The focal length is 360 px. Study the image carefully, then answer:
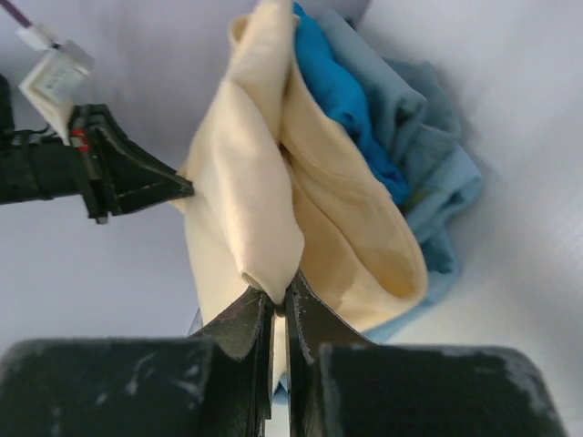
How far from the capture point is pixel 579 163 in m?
0.124

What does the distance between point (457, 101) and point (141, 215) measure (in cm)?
39.5

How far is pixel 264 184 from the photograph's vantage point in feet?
0.441

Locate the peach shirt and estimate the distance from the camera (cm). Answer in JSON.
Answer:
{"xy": [247, 201], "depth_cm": 12.9}

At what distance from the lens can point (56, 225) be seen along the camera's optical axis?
441 mm

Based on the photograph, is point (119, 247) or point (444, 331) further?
point (119, 247)

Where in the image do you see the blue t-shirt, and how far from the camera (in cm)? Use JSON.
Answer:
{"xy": [351, 91], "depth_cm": 17.8}

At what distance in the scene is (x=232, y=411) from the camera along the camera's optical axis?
1.63 inches

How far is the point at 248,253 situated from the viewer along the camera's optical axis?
11.8cm

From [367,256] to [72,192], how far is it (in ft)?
0.928

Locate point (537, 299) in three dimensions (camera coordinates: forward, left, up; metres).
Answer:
(0.130, -0.091, -0.029)

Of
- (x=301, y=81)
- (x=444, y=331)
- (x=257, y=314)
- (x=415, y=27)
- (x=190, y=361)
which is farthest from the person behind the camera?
(x=415, y=27)

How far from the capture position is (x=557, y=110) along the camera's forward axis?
0.440ft

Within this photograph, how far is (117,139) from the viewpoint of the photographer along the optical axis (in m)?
0.293

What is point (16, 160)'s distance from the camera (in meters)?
0.300

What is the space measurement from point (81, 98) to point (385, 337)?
0.354m

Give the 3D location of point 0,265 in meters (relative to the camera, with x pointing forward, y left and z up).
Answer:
(0.465, 0.384, -0.058)

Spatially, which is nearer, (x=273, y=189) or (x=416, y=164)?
(x=273, y=189)

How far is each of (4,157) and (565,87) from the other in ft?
1.260
